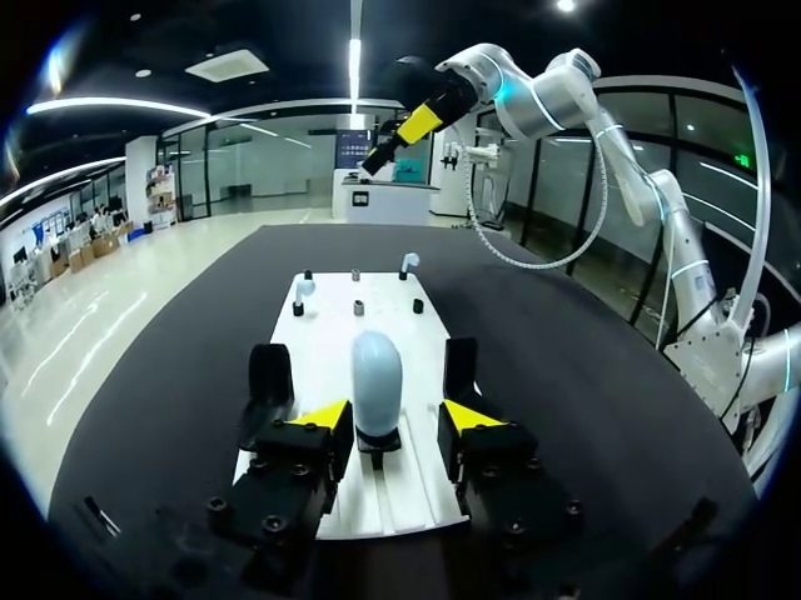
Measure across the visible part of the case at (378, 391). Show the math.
True size ~ 2.0 cm
Opposite edges: (353, 391), (401, 391)
Size in the image = 401 - 353 = 48 px
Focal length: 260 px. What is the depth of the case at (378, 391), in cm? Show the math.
Depth = focal length * true size / size in the image = 260 * 2.0 / 48 = 10.8 cm
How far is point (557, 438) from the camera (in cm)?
14.1
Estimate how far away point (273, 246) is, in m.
0.46
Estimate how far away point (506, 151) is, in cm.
265.5
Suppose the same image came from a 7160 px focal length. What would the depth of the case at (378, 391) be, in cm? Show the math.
Depth = focal length * true size / size in the image = 7160 * 2.0 / 48 = 298.3 cm
